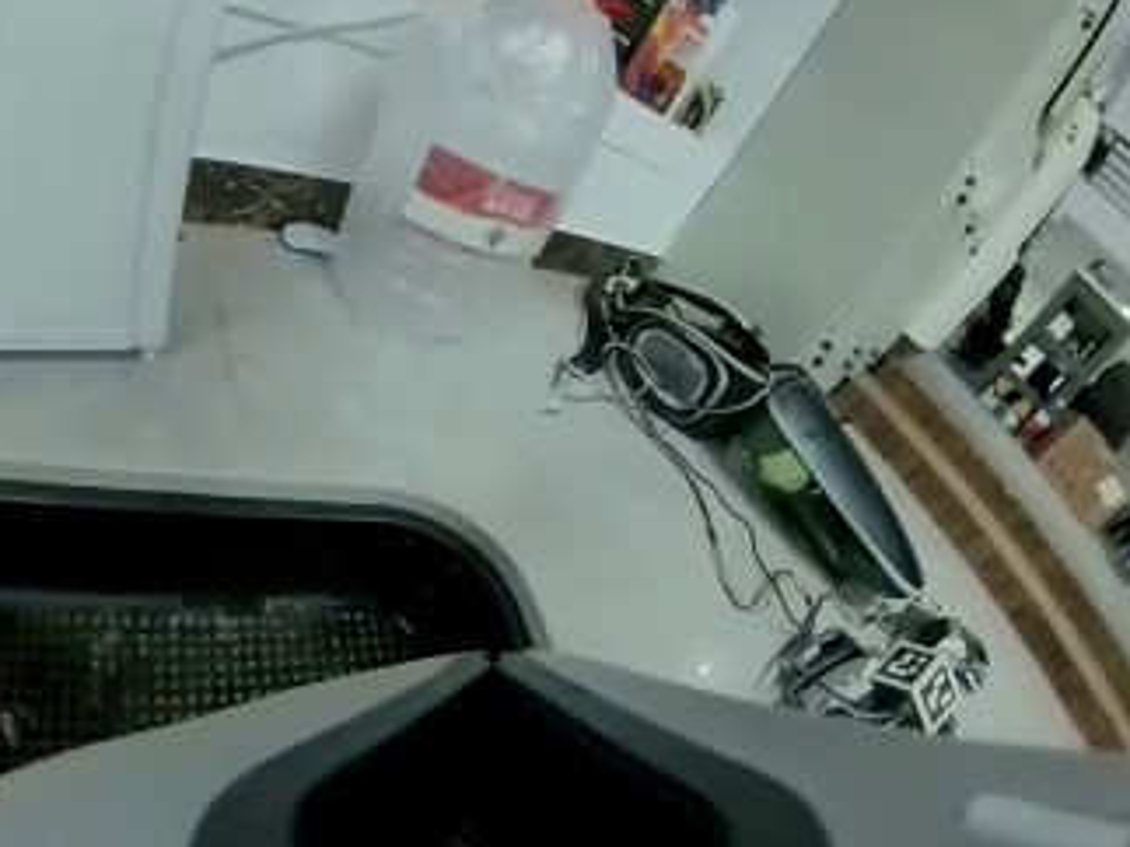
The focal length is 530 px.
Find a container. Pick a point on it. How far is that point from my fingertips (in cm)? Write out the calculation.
Where the fingertips would meet: at (525, 639), depth ≈ 11.0 cm
Container: at (502, 82), depth ≈ 49.3 cm
Forward = object depth - fingertip depth = 49.3 - 11.0 = 38.3 cm
Right of the fingertips ≈ 0.5 cm
Down from the fingertips ≈ -37.4 cm
Total distance = √(forward² + right² + down²) = √(38.3² + 0.5² + (-37.4)²) = 53.5 cm
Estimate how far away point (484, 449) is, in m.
0.608
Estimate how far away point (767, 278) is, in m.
1.057
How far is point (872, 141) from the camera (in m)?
0.857
